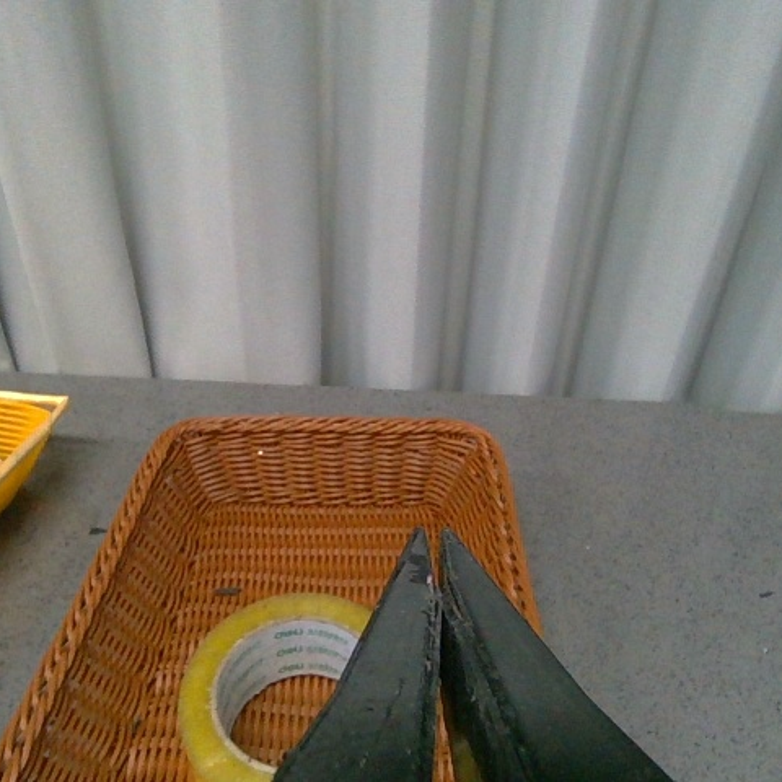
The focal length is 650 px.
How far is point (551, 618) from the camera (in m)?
0.415
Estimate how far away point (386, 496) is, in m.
0.484
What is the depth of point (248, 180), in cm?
54.8
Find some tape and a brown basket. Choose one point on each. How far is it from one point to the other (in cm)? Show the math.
Tape: at (284, 636), depth ≈ 34.0 cm
Brown basket: at (243, 512), depth ≈ 47.6 cm
Offset across the image ≈ 6.2 cm
Depth offset = 47.6 − 34.0 = 13.6 cm
Total distance = √(offset across the image² + depth offset²) = √(6.2² + 13.6²) = 14.9 cm
